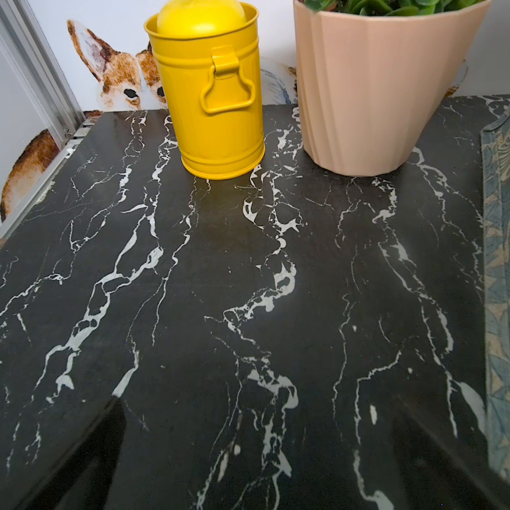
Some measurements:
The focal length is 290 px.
the handle seen at (226, 66) approach depth from the fingertips - 18 centimeters
up-down alignment to the handle seen at (226, 66), tool frame - 11 centimeters up
